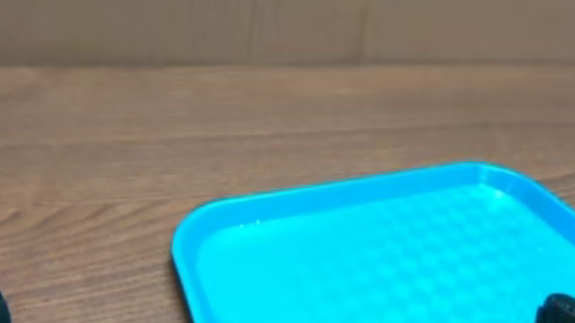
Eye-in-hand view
Q: Is point [12, 112] or point [109, 32] the nearer one? Answer in JSON.
A: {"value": "point [12, 112]"}
Q: Does point [392, 89] lie farther from the camera than point [69, 129]? Answer in JSON.
A: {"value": true}
Q: Of point [220, 17] and point [62, 297], which has the smaller depth? Answer in JSON.
A: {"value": "point [62, 297]"}
Q: What depth does the camera see point [17, 255] at? I need it in centimeters. Answer in JSON.
A: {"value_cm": 33.6}
